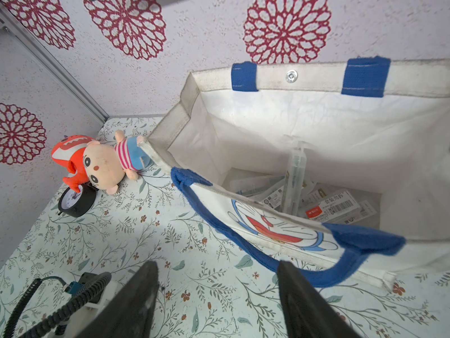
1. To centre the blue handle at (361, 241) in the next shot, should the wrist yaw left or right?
right
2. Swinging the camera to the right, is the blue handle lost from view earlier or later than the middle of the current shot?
later
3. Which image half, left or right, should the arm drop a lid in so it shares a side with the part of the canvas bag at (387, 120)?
right
